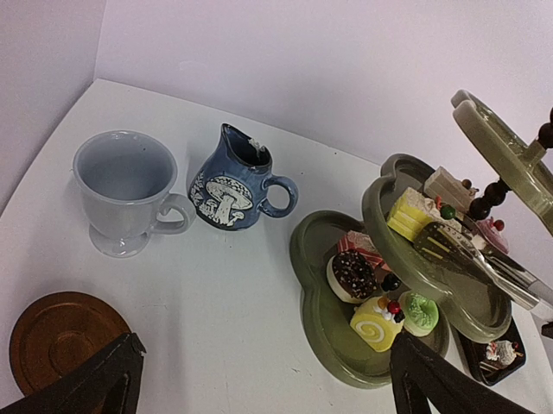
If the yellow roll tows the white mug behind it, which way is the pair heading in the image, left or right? right
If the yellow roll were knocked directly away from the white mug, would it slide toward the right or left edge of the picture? right
